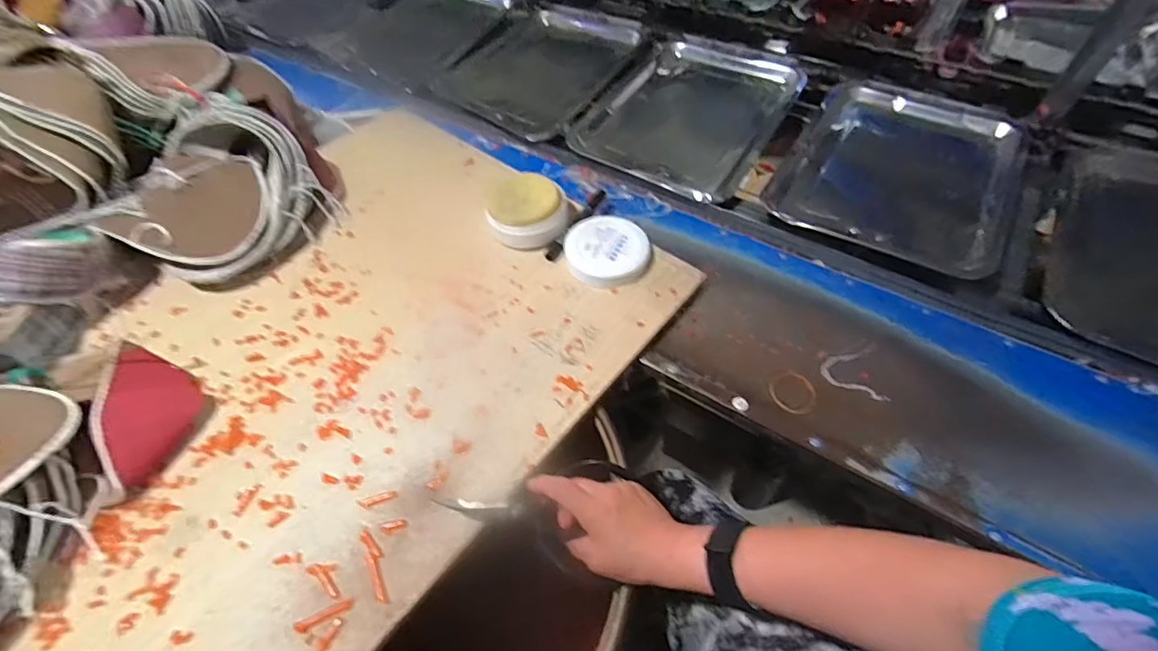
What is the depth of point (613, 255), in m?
0.61
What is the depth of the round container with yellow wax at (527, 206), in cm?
64.6
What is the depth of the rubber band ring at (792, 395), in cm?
53.8
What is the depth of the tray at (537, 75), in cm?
93.3
